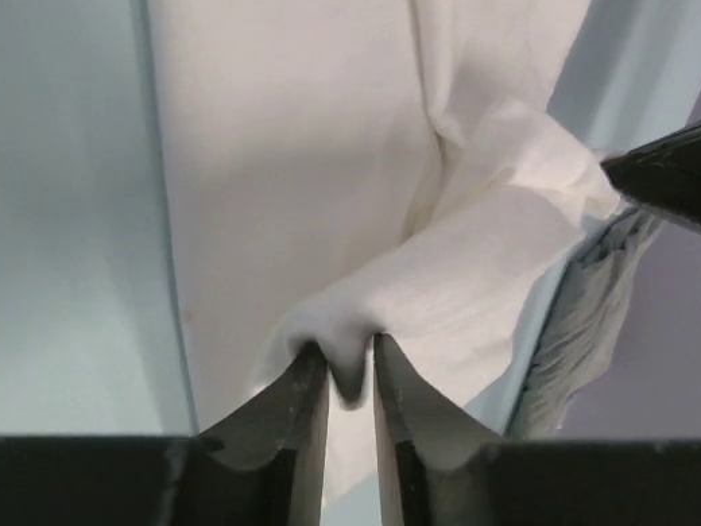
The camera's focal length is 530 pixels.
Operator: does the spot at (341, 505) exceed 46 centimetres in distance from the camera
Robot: no
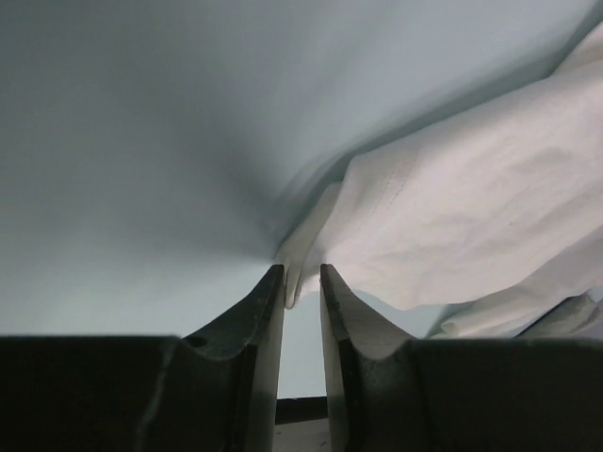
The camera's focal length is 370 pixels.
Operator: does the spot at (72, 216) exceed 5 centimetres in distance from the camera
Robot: yes
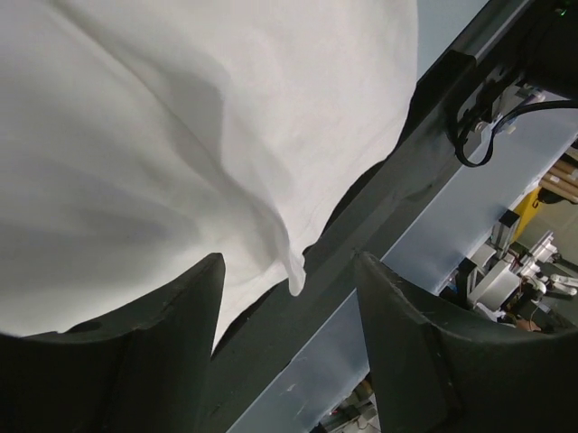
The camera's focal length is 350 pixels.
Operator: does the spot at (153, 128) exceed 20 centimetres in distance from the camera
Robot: no
